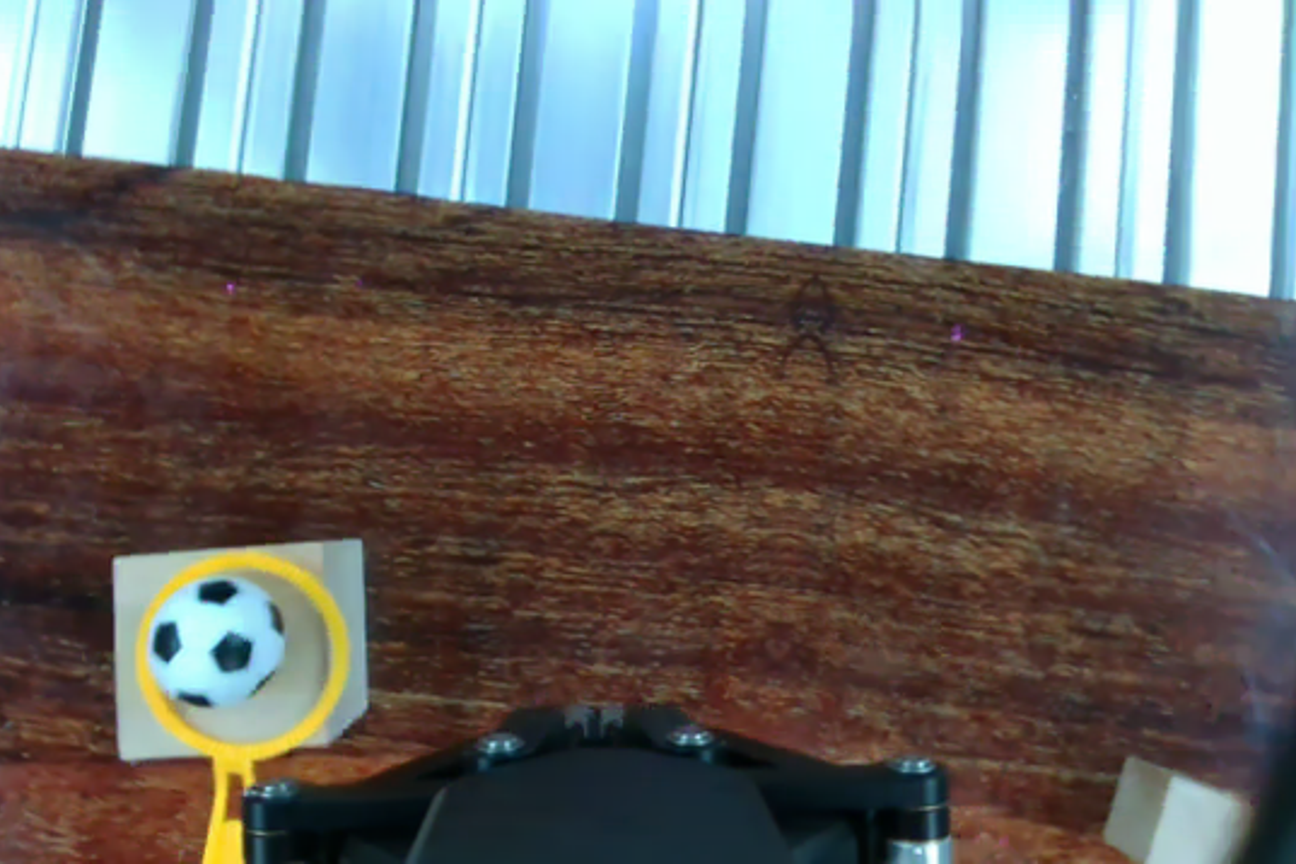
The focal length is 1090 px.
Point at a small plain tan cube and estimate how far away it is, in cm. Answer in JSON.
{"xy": [242, 722], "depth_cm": 31.8}
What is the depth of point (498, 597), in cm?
38.2
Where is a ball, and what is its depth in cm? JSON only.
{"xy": [216, 638], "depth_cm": 29.0}
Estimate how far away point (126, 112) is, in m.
0.39
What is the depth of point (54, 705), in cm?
37.8
